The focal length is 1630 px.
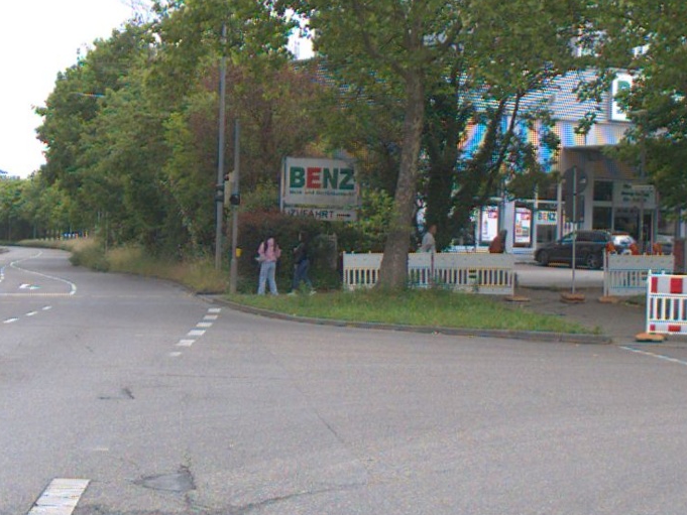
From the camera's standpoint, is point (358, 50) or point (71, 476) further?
point (358, 50)

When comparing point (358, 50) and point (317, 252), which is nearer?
point (358, 50)

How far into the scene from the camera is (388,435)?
509 inches

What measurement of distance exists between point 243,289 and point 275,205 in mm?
3267

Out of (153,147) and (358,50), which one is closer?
(358,50)

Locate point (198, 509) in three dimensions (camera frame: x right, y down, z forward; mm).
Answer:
(-817, 1348, 9130)

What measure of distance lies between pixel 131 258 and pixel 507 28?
104 feet

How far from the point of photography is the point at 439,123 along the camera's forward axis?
43.5 metres

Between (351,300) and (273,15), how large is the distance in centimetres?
873

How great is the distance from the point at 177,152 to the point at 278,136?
144 inches

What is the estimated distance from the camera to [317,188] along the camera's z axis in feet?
150

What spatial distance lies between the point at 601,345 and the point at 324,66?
19831 millimetres

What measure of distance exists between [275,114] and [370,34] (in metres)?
13.6

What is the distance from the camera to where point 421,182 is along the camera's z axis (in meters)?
44.0

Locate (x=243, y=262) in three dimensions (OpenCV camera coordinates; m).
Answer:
(-2.70, 0.13, 43.92)

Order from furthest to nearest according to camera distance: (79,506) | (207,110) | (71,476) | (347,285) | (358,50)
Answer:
(207,110), (347,285), (358,50), (71,476), (79,506)

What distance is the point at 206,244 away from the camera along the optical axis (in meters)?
52.2

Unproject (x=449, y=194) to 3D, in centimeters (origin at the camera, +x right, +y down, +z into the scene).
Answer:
(282, -162, 4437)

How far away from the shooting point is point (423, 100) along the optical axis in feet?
122

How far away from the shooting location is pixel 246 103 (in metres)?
48.1

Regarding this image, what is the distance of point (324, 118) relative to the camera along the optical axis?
43124 millimetres

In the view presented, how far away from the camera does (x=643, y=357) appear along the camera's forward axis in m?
23.4

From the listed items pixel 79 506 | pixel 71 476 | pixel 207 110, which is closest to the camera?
pixel 79 506
